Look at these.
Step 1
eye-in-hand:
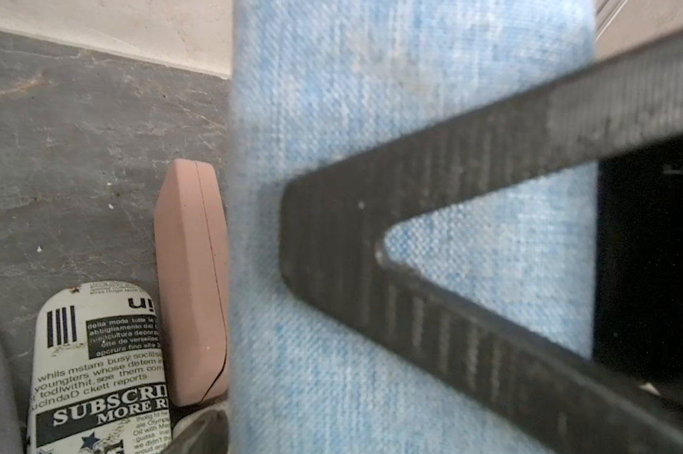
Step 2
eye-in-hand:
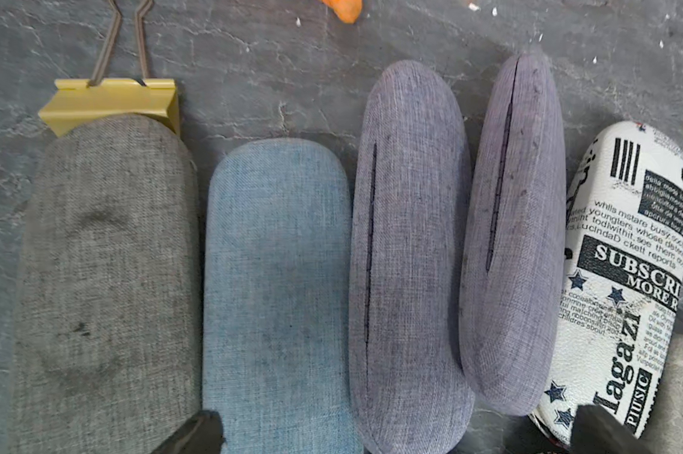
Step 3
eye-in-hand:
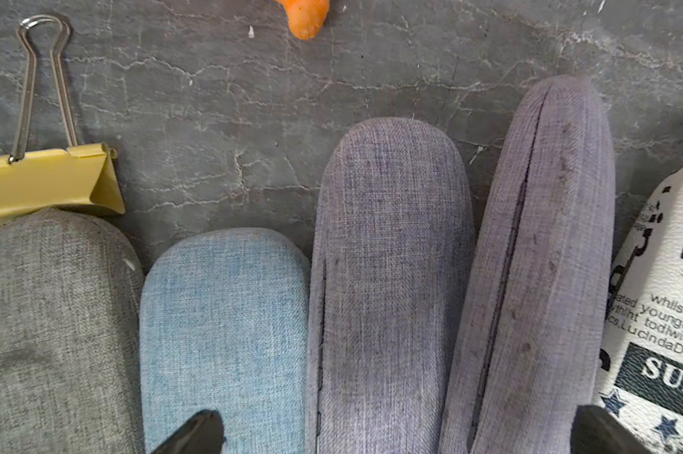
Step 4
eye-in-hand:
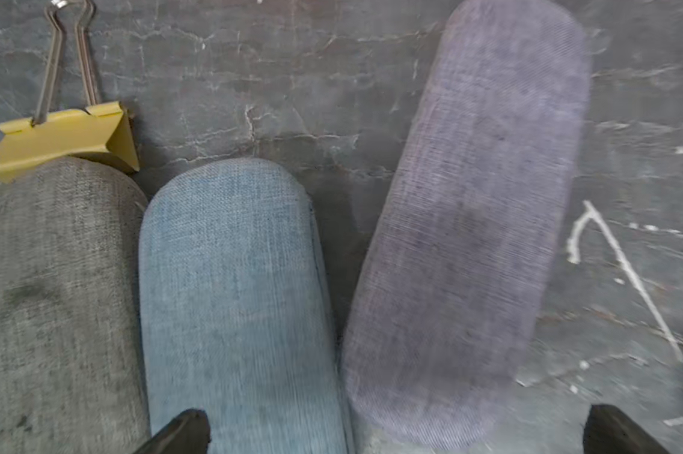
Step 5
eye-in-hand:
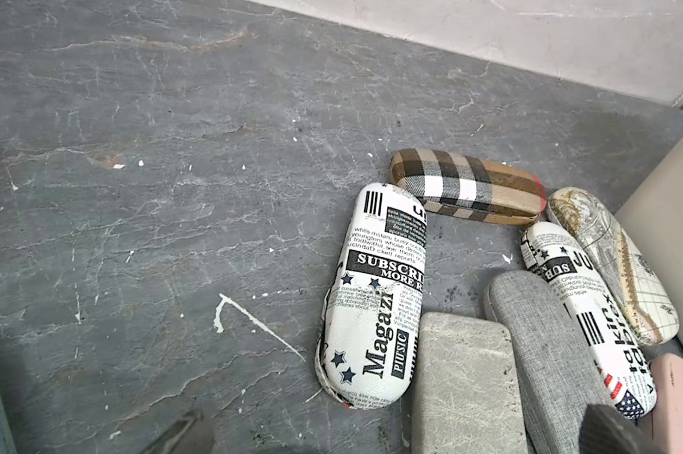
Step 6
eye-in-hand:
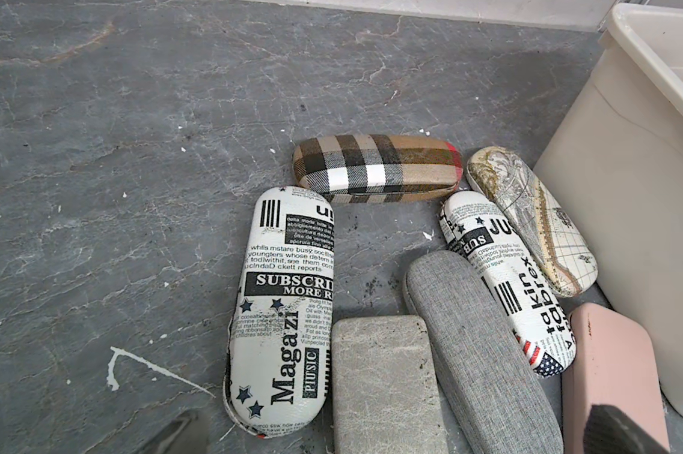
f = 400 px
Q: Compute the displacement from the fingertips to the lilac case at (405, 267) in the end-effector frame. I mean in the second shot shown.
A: 0.2 centimetres to the right / 0.1 centimetres up / 6.5 centimetres forward
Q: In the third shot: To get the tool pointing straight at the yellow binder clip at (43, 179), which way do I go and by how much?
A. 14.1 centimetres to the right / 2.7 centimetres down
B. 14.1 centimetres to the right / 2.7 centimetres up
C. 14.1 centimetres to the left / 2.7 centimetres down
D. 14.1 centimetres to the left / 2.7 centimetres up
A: D
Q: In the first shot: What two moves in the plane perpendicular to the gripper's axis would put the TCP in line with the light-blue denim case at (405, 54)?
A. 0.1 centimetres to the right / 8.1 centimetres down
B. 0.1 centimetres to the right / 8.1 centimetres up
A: B
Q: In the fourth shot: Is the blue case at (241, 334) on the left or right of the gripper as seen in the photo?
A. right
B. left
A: B
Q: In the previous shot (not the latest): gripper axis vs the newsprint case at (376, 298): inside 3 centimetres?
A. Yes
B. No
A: B
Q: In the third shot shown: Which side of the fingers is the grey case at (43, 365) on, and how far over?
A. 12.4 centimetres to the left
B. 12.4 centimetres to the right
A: A
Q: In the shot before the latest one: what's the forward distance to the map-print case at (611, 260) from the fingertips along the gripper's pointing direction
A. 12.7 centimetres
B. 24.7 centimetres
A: B
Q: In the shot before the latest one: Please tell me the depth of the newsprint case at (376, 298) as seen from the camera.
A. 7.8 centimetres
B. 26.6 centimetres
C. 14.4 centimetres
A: B
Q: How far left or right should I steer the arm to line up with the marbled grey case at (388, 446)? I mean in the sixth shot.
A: 0.7 centimetres to the left
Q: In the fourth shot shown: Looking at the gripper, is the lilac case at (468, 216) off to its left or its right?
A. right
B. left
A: A
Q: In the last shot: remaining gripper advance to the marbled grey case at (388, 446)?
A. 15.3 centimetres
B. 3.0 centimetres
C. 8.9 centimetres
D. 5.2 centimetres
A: C
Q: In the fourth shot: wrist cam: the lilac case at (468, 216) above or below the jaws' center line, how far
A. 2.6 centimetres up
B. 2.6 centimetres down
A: A
